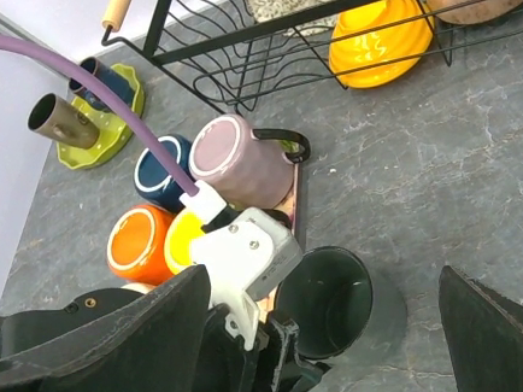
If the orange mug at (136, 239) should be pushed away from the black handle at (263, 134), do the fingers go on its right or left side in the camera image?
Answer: right
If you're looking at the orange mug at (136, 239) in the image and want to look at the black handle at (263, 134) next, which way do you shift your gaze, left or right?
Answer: right
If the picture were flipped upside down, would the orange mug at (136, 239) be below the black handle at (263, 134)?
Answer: no
